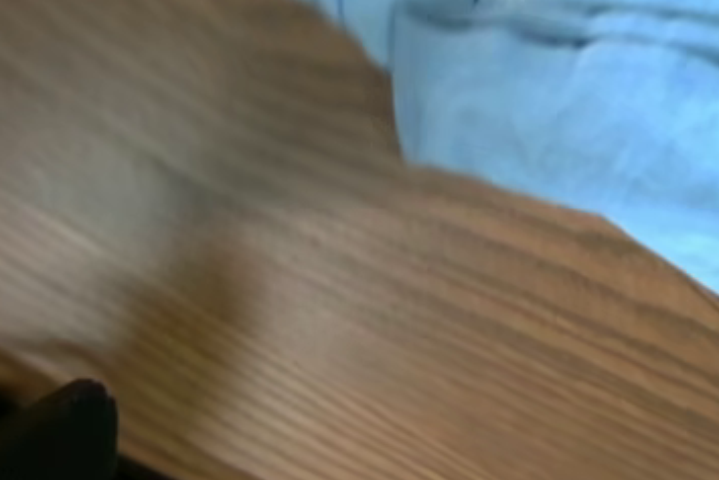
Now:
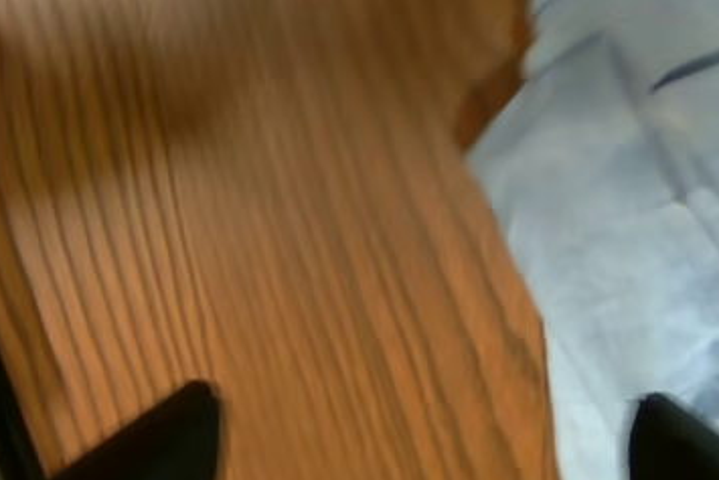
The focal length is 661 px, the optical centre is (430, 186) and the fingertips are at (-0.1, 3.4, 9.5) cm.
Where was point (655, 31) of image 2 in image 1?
out of view
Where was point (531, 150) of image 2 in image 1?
[440, 115]
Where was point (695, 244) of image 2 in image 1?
[636, 57]
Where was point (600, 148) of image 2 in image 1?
[483, 68]
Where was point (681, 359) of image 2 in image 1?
out of view
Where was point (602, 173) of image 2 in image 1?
[507, 80]
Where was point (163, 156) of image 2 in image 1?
[238, 332]
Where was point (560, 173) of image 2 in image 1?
[476, 110]
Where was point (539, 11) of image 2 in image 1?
[341, 21]
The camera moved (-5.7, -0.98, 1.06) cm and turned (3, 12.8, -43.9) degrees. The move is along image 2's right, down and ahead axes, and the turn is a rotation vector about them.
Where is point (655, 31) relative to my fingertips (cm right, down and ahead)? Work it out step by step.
Match in image 1: out of view, so can't triangulate
Estimated depth ≈ 18.1 cm
Right of the camera = (x − centre x) × depth ÷ focal length = (655 − 430) × 18.1 ÷ 661 = 6.2 cm
Down from the camera = (y − centre y) × depth ÷ focal length = (31 − 186) × 18.1 ÷ 661 = -4.2 cm
Offset = (right, down, depth) − fingertips = (6.2, -4.2, 18.1) − (-0.1, 3.4, 9.5) = (6.3, -7.6, 8.6) cm
Is that point where the fingertips would close? no
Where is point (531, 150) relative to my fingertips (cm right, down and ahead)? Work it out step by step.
Match in image 1: (440, 115)
Lens distortion: small
Without the rotation = (440, 115) rotated by (-3, -12.8, 43.9) degrees = (340, 119)
Parallax in x = 340 − 531 = -191 px
Pixels from centre = 340 − 430 = -90 px
Depth = (focal length × move right − pixels from centre × move ahead) ÷ parallax = (661 × (-5.7) − (-90) × 1.06) ÷ (-191) = (-3767.7 − (-95.4)) ÷ (-191) = -3672.3 ÷ (-191) = 19.2 cm
Right of the camera = (x − centre x) × depth ÷ focal length = (531 − 430) × 19.2 ÷ 661 = 2.9 cm
Down from the camera = (y − centre y) × depth ÷ focal length = (150 − 186) × 19.2 ÷ 661 = -1.0 cm
Offset = (right, down, depth) − fingertips = (2.9, -1.0, 19.2) − (-0.1, 3.4, 9.5) = (3.0, -4.4, 9.7) cm
Is that point where the fingertips would close? no
